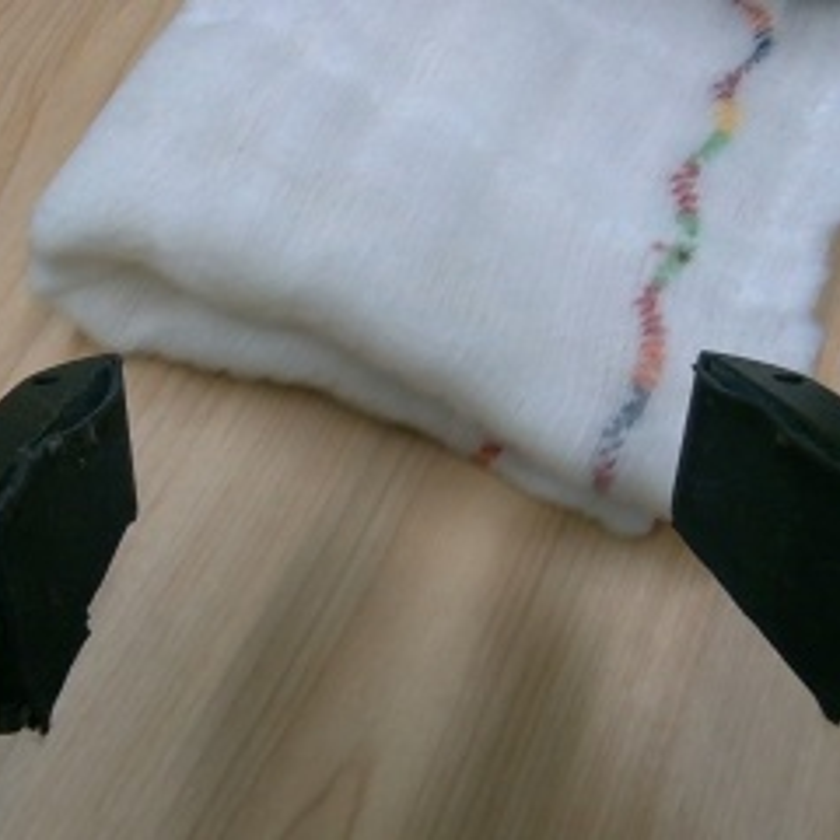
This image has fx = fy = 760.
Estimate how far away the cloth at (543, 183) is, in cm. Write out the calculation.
Real size: about 13.6 cm
Edges: (155, 42), (819, 283)
Apparent size = sqrt((819 - 155)^2 + (283 - 42)^2) = 706 px
Distance = focal length * real size / apparent size = 760 * 13.6 / 706 = 14.6 cm
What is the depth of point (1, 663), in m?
0.070
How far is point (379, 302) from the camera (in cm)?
12.8
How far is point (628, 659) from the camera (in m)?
0.123
